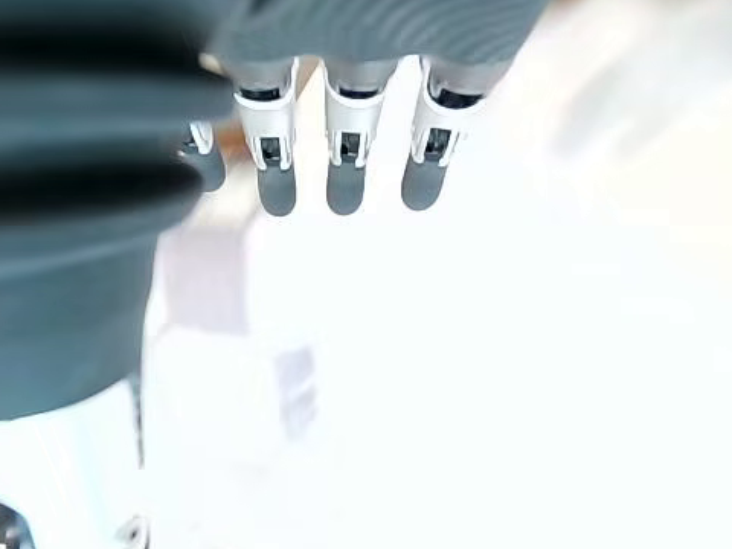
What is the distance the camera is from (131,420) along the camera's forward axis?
10.4cm

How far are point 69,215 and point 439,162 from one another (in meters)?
0.123

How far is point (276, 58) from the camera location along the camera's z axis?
0.075 m

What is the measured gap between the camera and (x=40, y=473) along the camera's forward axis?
0.292 feet

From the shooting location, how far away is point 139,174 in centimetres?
6.0

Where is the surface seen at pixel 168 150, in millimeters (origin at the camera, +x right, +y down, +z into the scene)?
(-27, -17, 63)

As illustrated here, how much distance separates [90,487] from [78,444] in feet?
0.053

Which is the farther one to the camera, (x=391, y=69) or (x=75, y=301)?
(x=391, y=69)

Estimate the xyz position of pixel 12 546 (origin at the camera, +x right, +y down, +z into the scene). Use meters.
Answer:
(-0.088, 0.068, 0.100)

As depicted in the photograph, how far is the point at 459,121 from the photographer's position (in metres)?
0.129

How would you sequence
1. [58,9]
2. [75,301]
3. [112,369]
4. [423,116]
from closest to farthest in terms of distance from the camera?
[58,9] < [75,301] < [112,369] < [423,116]

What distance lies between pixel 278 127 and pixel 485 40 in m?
0.069

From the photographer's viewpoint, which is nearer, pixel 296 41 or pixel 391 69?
pixel 296 41

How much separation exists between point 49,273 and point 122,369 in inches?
1.55

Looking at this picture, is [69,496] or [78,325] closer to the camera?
[78,325]

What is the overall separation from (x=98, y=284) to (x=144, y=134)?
24mm

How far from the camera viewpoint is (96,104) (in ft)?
0.159

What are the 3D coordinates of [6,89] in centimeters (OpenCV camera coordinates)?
(-3.4, -1.8, 4.2)

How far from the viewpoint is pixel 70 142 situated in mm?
50

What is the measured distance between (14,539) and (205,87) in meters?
0.118

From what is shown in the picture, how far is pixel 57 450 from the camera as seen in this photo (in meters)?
0.088

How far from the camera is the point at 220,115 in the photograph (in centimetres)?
6.1

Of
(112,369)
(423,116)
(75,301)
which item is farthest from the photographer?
(423,116)
